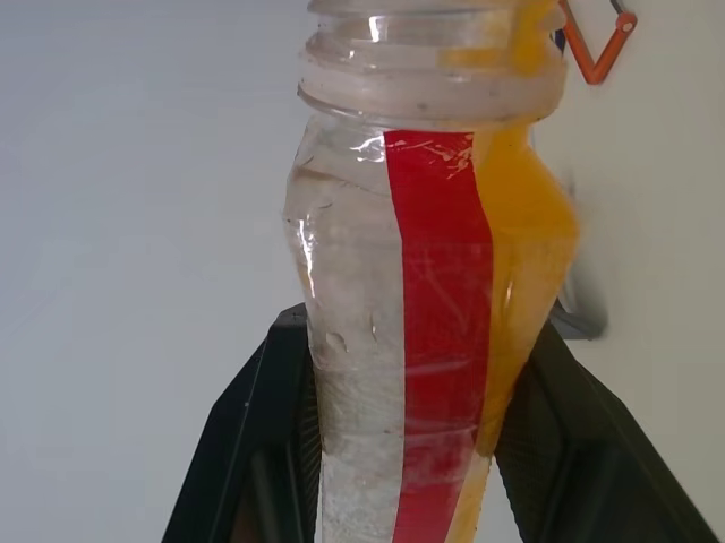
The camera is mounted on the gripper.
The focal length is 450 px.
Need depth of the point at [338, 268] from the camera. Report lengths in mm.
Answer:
62 mm
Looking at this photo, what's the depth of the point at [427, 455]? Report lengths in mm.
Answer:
75 mm
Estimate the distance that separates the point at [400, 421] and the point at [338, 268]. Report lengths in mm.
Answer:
27 mm
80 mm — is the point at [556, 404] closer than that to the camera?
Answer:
yep
